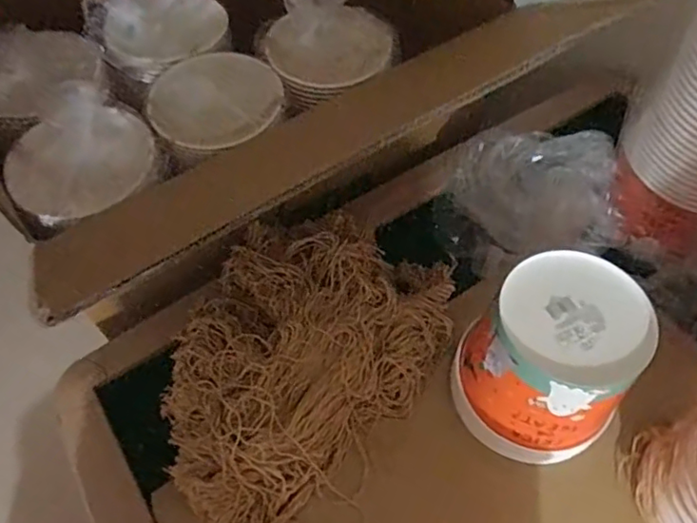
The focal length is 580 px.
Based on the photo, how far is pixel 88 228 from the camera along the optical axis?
58.9cm

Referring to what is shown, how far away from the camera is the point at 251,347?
60.3 cm

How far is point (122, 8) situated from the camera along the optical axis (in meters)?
0.716

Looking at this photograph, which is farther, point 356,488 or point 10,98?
point 10,98

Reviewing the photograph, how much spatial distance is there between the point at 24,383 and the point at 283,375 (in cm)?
147.2

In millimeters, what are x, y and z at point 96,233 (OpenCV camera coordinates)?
(-264, -29, 597)

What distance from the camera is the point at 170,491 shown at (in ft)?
1.919

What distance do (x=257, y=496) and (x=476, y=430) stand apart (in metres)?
0.229

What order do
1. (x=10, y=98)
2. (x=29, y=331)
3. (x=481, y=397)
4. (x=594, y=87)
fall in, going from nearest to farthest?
(x=481, y=397) < (x=10, y=98) < (x=594, y=87) < (x=29, y=331)

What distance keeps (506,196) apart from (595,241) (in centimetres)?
13.2

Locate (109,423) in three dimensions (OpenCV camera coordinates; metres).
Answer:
(-0.259, 0.176, 0.618)

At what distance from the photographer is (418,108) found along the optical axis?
2.552 feet

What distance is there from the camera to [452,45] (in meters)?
0.752

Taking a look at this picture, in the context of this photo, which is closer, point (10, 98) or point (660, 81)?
point (660, 81)

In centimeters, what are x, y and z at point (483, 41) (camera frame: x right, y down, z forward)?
(17.3, -28.3, 75.4)

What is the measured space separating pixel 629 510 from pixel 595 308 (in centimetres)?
21.3

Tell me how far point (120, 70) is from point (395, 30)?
13.42 inches

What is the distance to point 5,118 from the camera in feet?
2.352

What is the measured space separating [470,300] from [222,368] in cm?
29.2

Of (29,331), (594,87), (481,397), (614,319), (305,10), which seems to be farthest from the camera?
(29,331)

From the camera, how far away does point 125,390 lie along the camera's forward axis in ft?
2.059

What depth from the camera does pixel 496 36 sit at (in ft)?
2.464
